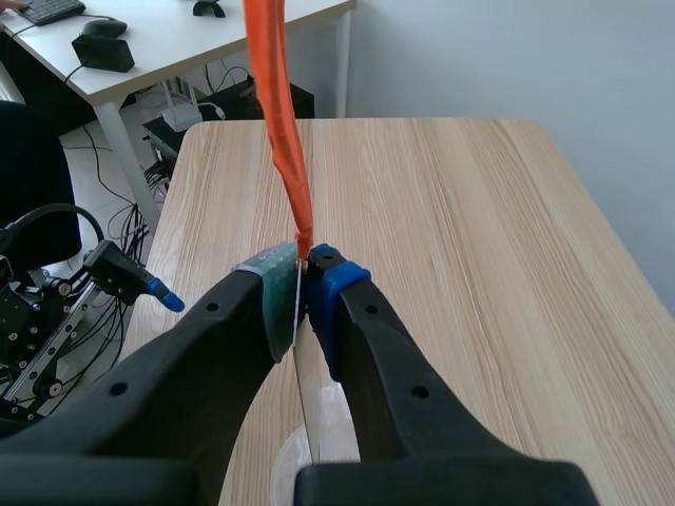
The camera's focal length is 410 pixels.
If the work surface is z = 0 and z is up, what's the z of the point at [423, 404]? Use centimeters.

33.3 centimeters

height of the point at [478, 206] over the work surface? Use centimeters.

0.0 centimeters

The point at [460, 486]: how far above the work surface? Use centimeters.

34.8 centimeters

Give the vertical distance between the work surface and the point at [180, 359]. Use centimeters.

32.9 centimeters

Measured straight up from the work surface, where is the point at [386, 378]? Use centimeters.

33.0 centimeters

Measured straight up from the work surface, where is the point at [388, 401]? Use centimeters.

33.2 centimeters

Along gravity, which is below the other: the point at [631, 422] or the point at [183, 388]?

The point at [631, 422]

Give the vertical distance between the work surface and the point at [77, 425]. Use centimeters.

33.7 centimeters

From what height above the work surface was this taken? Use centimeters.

39.6 centimeters

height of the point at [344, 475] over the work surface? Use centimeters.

34.8 centimeters

